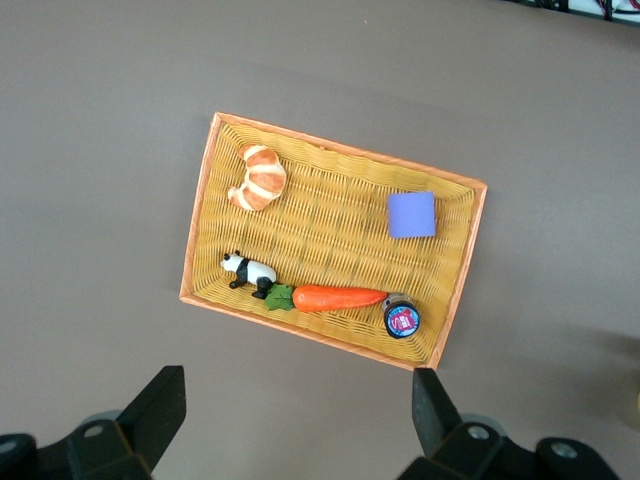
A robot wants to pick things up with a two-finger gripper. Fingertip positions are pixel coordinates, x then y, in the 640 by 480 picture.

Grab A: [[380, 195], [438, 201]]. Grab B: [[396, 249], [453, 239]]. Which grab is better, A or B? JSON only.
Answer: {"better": "A", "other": "slips"}

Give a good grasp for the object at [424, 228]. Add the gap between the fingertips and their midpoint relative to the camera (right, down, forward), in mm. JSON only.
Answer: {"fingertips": [[380, 216], [438, 212]], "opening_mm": 81, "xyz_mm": [123, -43, 556]}

